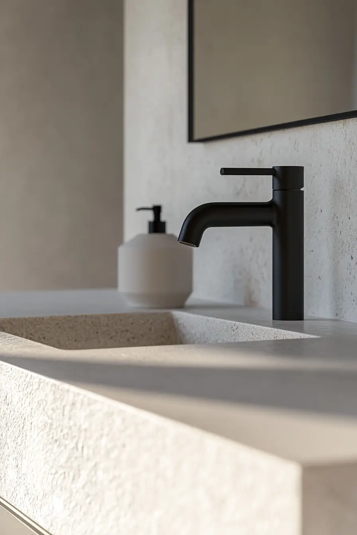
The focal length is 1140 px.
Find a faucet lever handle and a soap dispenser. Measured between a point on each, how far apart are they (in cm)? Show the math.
Faucet lever handle: pixel (248, 171), depth ≈ 136.6 cm
Soap dispenser: pixel (155, 268), depth ≈ 154.2 cm
Gap across the image ≈ 16.3 cm
Depth gap = 154.2 - 136.6 = 17.6 cm
Straight-line distance = √(gap across the image² + depth gap²) = √(16.3² + 17.6²) = 24.0 cm
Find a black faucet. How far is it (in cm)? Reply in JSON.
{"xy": [265, 216], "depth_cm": 138.2}
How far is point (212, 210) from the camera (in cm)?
135.0
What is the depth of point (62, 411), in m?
0.975
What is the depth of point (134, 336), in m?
1.496
